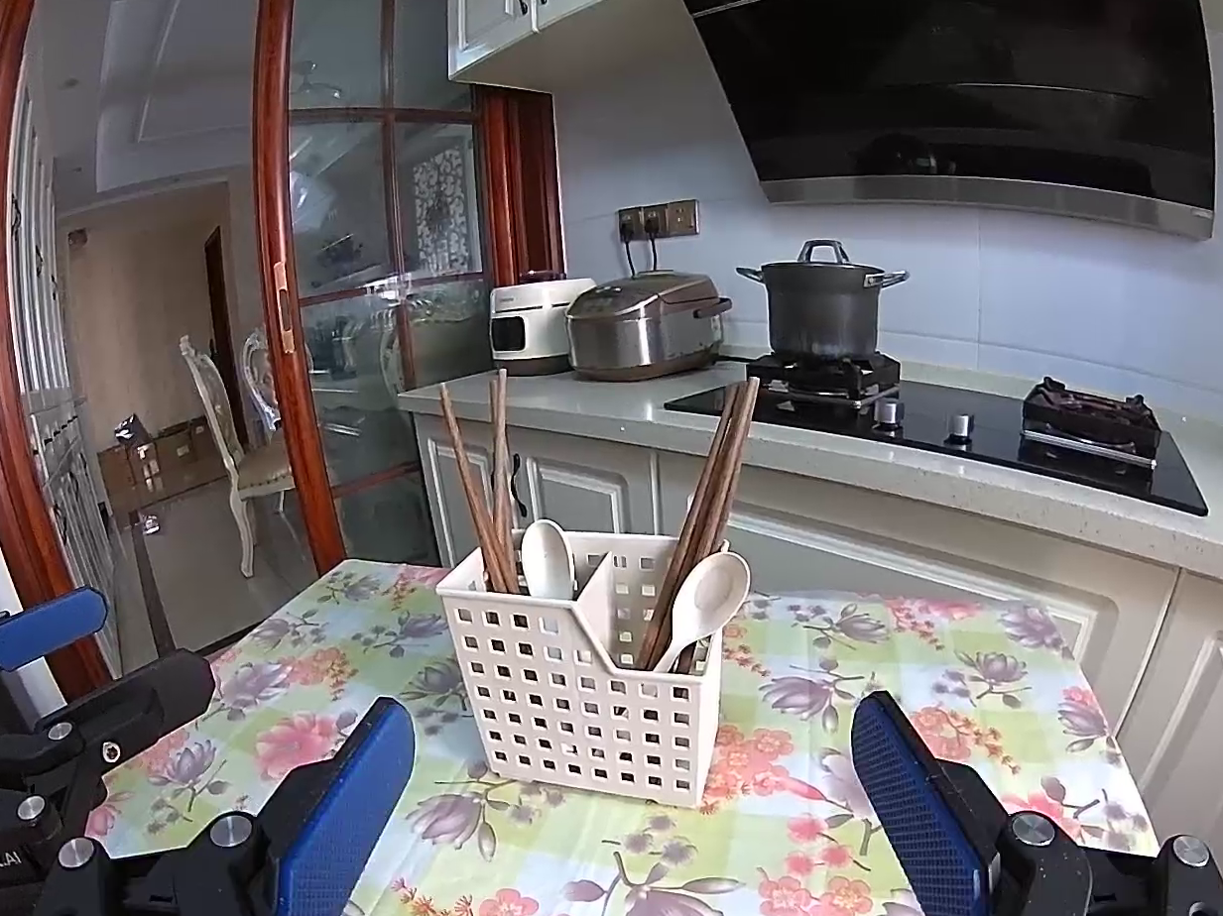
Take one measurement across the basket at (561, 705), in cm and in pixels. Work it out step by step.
True size ≈ 16.0 cm
Edge pixels: (572, 786), (582, 533)
Size in pixels = √((582 - 572)² + (786 - 533)²) = 253 px
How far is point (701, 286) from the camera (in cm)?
121.3
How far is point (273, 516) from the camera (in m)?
3.133
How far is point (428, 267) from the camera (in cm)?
152.3
